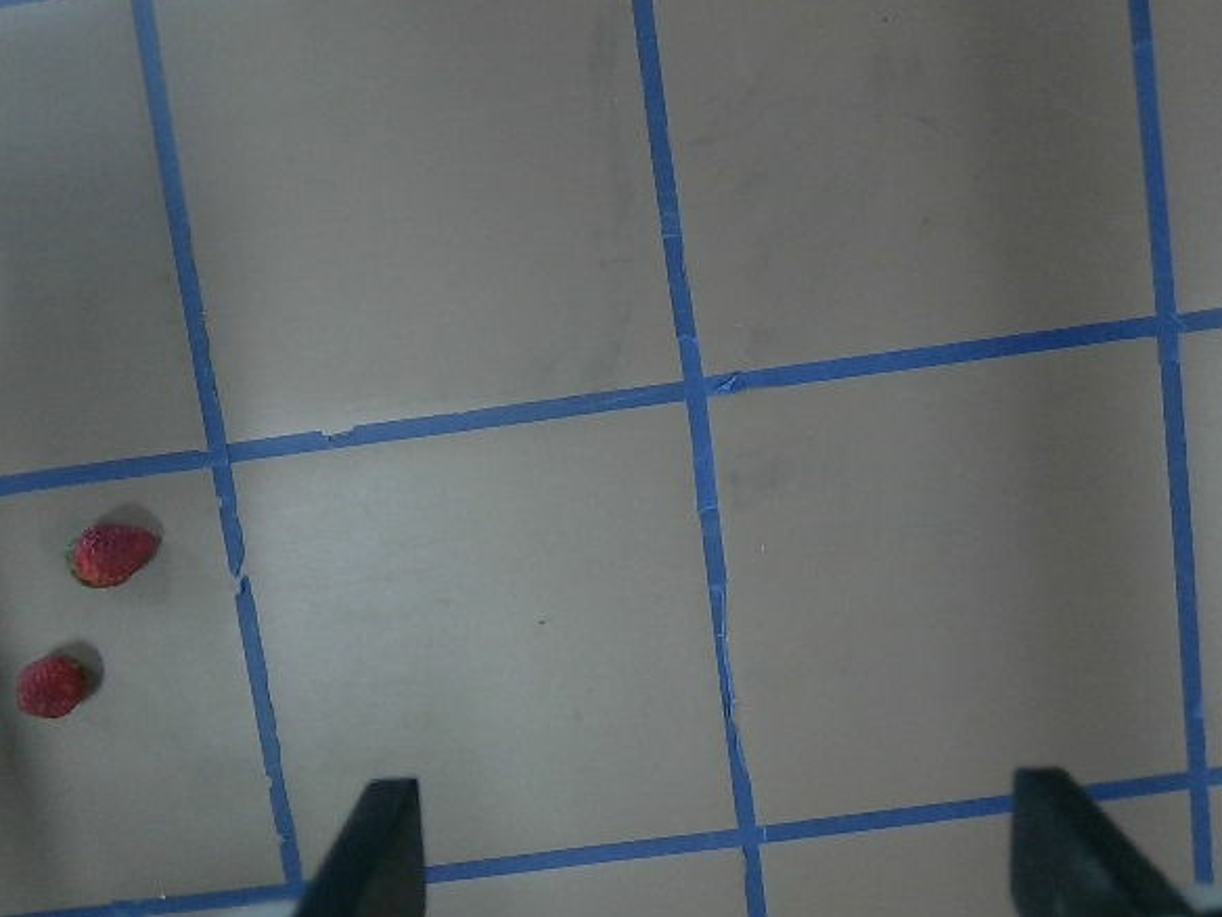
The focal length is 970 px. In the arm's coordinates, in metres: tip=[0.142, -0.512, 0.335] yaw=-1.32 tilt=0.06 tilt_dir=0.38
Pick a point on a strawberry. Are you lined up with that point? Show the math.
Strawberry: at (105, 553)
Where the gripper would land: (673, 532)
Error right in the picture ≈ -0.278 m
Error up in the picture ≈ 0.000 m
Picture right, in the arm's axes = (cos(yaw), sin(yaw)) = (cos(-1.32), sin(-1.32)) = (0.248, -0.969)
Picture up, in the arm's axes = (-sin(yaw), cos(yaw)) = (0.969, 0.248)
Move = error right * picture right + error up * picture up = -0.278 * (0.248, -0.969) + 0.000 * (0.969, 0.248) = (-0.069, 0.269) m
Goal = tip + move = (0.142, -0.512) + (-0.069, 0.269) = (0.073, -0.243) m
Length of the move = sqrt((-0.069)^2 + 0.269^2) = 0.278 m
Lined up (within 0.02 m)? 0.278 >= 0.02, so no
